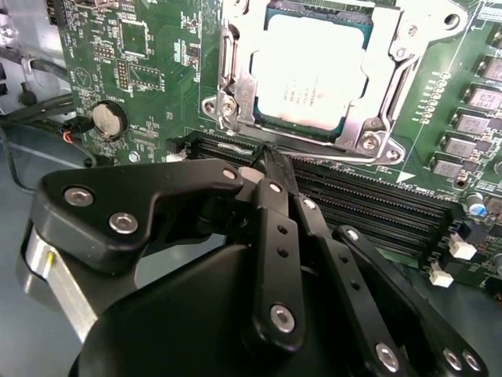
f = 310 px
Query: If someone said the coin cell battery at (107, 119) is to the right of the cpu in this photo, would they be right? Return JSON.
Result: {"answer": "no"}
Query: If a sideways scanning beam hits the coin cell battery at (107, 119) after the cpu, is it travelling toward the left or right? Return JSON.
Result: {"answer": "left"}
